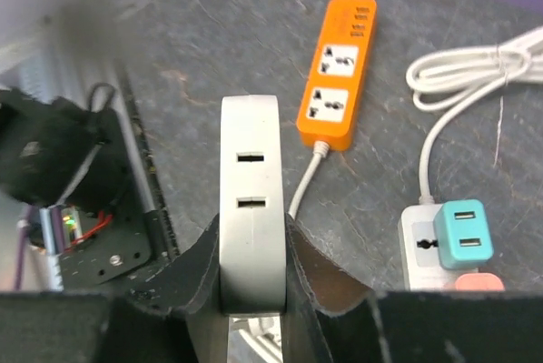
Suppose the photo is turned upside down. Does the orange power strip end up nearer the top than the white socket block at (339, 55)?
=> yes
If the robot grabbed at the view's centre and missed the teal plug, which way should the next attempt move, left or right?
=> right
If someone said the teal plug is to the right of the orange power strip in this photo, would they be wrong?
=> no
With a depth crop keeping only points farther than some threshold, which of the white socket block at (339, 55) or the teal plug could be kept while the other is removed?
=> the white socket block
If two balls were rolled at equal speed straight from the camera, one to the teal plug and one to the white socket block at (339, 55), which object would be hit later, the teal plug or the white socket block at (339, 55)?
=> the white socket block
